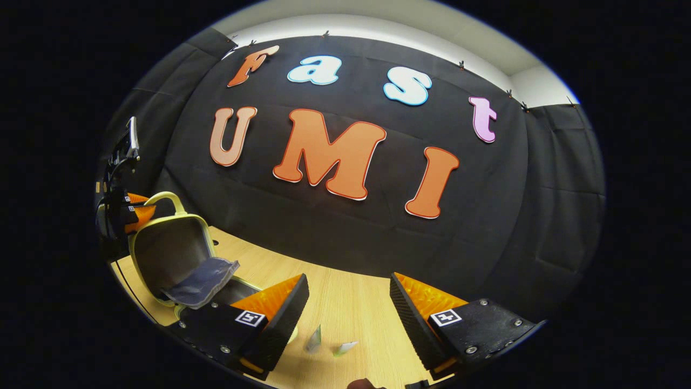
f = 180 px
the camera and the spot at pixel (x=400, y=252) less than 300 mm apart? no
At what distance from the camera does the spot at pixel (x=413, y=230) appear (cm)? 64.0 cm
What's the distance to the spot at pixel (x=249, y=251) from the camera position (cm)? 63.9 cm
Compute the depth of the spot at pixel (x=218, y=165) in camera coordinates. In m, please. 0.612 m
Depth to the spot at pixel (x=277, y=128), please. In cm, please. 57.8 cm
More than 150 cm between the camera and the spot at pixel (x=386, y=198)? no
